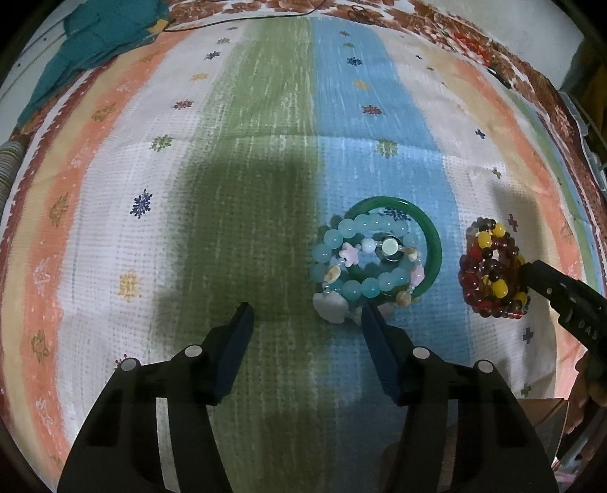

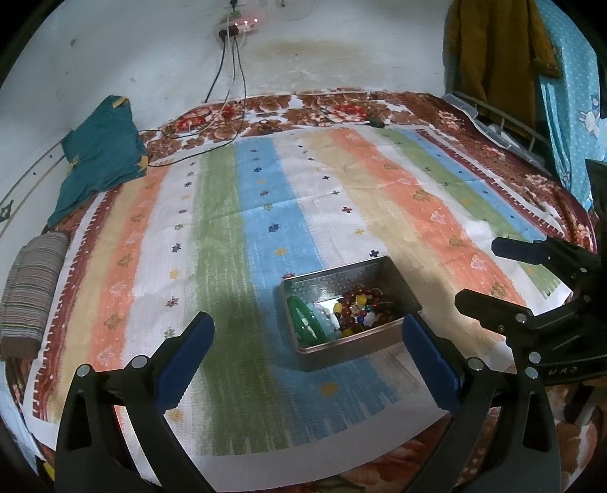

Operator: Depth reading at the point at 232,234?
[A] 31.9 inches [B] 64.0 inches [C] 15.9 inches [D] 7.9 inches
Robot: [C]
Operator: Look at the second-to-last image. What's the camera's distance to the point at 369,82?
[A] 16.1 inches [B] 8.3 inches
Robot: [B]
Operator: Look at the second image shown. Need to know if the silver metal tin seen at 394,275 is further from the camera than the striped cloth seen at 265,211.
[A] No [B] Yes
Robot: [A]
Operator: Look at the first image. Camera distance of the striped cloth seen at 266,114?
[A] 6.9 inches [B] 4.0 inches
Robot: [A]
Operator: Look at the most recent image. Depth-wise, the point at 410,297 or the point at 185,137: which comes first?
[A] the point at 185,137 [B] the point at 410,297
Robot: [B]
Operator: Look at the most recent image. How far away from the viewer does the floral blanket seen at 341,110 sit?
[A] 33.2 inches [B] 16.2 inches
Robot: [A]
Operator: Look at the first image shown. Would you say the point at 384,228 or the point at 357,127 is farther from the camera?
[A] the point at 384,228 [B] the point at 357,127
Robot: [B]
